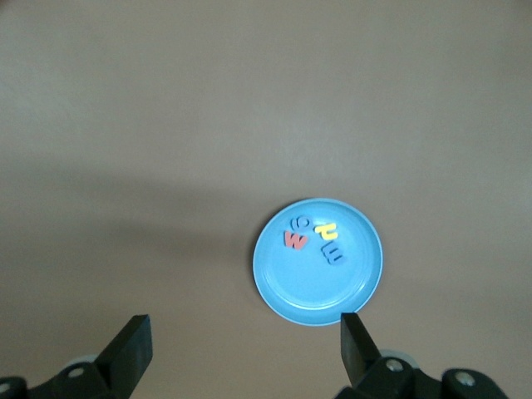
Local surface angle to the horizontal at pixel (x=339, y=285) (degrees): 4°
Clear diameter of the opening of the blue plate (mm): 185 millimetres
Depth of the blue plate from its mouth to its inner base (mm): 18 millimetres
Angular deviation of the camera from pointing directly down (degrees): 7°
